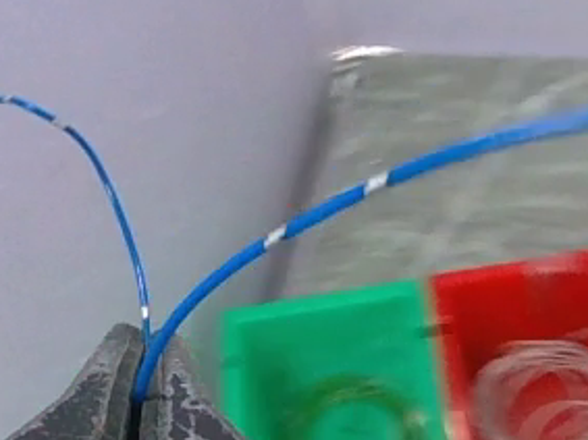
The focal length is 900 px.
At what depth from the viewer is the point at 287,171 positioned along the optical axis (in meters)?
0.674

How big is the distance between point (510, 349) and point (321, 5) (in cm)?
31.1

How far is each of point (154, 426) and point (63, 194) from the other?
0.320m

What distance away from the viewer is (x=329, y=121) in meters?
0.695

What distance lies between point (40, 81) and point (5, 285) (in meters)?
0.089

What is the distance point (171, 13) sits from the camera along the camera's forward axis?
1.583 feet

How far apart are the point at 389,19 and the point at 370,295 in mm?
277

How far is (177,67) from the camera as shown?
0.495 m

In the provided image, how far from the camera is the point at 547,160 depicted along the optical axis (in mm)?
632

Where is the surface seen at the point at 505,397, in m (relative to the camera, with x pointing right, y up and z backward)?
(0.121, -0.103, -0.537)

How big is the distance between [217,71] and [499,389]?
25.1 cm

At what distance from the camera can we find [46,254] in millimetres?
394

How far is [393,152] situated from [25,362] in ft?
1.164

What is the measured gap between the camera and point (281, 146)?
2.165 feet

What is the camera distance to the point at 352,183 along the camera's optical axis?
658 mm

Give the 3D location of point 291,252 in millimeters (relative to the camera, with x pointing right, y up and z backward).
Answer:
(-4, -23, -628)

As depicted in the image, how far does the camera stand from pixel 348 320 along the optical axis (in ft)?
1.731

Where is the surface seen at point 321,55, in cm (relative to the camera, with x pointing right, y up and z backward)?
(1.9, 13.0, -72.2)
